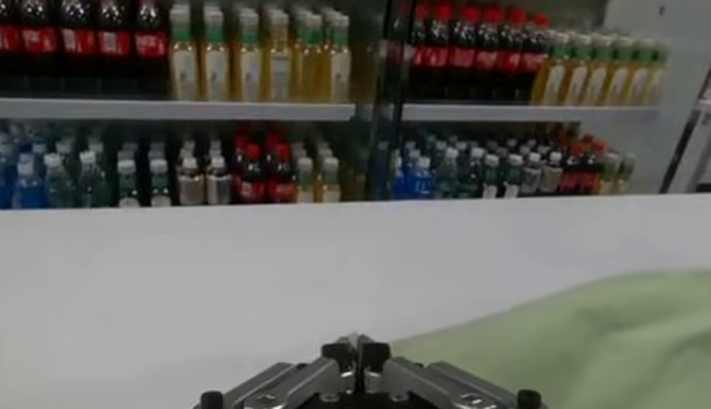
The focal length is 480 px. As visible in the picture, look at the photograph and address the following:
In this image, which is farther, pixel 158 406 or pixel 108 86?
pixel 108 86

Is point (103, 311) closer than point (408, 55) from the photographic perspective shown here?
Yes

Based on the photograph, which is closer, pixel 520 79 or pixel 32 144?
pixel 32 144

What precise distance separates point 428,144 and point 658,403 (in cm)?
117.9

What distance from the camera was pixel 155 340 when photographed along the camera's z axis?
0.292 metres

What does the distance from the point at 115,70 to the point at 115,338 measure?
0.914m

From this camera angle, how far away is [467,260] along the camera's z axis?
43.1cm

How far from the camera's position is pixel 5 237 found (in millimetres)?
372

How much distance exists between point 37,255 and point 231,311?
167 millimetres

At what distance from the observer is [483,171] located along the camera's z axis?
1.406 meters

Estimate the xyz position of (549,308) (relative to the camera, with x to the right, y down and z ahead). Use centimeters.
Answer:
(15.1, 8.2, 37.9)

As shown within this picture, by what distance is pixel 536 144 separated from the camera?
1.574 m

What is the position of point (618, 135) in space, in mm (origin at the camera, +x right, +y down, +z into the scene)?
(876, -227, 1664)

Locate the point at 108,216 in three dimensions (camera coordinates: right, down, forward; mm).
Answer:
(-225, 11, 421)

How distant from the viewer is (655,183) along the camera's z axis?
158.0cm

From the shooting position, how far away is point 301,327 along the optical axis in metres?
0.322

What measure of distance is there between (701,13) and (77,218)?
1.655 metres

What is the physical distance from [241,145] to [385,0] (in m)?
0.478

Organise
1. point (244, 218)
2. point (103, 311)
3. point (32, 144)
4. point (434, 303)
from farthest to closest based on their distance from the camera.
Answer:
point (32, 144) > point (244, 218) > point (434, 303) > point (103, 311)

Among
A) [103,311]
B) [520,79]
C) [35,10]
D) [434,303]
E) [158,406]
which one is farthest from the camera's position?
[520,79]

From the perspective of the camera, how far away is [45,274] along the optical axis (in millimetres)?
335

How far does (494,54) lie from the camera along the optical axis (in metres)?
1.294

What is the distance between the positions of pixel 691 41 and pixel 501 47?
59.2 centimetres
